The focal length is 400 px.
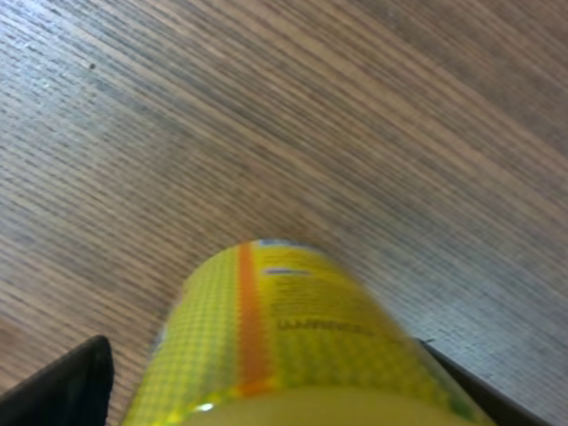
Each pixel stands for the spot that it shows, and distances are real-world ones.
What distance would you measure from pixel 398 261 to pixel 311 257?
0.100 feet

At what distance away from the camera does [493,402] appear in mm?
66

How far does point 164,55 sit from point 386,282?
9.0 cm

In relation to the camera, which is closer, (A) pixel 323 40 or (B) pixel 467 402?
(B) pixel 467 402

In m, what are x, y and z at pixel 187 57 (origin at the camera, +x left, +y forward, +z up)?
(0.026, 0.104, 0.042)

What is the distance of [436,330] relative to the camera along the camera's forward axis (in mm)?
123

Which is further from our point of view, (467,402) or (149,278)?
(149,278)

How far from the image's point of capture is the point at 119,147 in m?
0.105

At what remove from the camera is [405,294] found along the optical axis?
12.1 cm

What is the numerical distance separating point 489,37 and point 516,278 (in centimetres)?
7.1

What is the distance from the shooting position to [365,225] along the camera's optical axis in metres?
0.116

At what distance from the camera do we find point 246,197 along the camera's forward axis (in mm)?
111

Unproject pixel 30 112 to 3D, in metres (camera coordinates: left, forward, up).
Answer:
(0.068, 0.100, 0.027)

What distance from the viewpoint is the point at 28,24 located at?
98mm

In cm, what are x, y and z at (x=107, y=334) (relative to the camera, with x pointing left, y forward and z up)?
(5.2, 11.1, -3.5)

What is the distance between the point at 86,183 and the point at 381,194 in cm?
8.3

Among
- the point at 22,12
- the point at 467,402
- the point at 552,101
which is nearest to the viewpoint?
the point at 467,402

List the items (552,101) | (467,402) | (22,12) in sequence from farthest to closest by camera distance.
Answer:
(552,101), (22,12), (467,402)

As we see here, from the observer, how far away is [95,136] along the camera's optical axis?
103 millimetres

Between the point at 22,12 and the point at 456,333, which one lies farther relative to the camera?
the point at 456,333

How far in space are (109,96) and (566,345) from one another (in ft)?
0.512

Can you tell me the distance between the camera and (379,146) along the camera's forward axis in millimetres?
113

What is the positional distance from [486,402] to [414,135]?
0.072m
